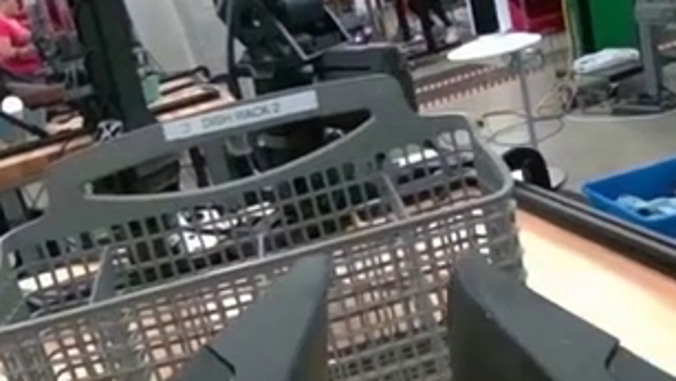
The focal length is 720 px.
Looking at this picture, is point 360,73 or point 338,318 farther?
point 360,73

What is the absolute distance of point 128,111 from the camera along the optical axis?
703mm

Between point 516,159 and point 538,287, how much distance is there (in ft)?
0.883

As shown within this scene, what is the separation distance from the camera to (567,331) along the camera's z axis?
8.0 centimetres

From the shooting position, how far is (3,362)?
0.408m

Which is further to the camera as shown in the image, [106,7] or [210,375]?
[106,7]

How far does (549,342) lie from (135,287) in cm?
46.1

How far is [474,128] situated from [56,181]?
0.944 feet

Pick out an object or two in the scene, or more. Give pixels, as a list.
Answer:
- caddy (256,258)

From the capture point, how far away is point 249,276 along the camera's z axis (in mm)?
421

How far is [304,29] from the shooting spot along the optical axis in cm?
58.8

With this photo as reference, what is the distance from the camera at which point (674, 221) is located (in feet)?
7.428

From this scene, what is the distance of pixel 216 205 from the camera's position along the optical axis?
0.506 meters

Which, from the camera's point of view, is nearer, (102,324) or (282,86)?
(102,324)

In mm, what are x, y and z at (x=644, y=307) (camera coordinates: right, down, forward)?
(215, 82, 508)

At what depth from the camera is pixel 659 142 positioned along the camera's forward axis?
3.532m

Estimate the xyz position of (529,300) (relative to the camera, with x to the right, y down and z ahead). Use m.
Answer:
(0.023, 0.013, 0.088)

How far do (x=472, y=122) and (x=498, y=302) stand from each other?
41.8cm
